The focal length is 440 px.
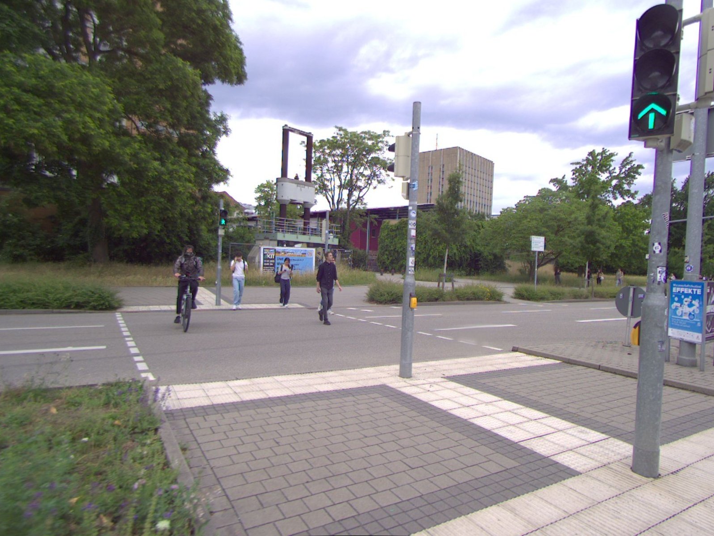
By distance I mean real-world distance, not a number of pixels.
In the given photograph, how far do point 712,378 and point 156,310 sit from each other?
13201mm

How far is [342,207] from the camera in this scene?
58617 mm

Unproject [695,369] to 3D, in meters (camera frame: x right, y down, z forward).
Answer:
(5.01, 1.44, 6.43)

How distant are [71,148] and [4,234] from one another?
576 inches

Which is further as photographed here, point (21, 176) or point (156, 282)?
point (156, 282)

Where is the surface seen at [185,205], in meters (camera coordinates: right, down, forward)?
(-8.86, -3.09, 22.92)

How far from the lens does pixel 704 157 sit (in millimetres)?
6643

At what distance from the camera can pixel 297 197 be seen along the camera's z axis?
34054 mm

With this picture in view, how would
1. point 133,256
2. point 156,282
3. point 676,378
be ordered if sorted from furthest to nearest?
point 133,256
point 156,282
point 676,378

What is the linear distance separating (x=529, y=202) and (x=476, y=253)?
1048 centimetres

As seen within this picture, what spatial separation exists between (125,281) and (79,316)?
27.5 feet

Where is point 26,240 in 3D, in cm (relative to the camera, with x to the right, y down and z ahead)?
(-1976, -154, 2652)

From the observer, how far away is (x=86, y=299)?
41.6ft

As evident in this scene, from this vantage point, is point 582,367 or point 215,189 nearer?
point 582,367

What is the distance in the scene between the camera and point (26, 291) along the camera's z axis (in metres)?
12.3

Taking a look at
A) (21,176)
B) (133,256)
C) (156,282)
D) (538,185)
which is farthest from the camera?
(538,185)

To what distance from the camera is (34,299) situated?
12132 mm

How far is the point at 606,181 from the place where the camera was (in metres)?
50.6

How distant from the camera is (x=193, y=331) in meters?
9.69

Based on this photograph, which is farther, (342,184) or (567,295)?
(342,184)

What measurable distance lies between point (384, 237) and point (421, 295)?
2990 cm

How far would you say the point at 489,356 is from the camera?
7.48 meters

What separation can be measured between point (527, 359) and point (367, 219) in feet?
204
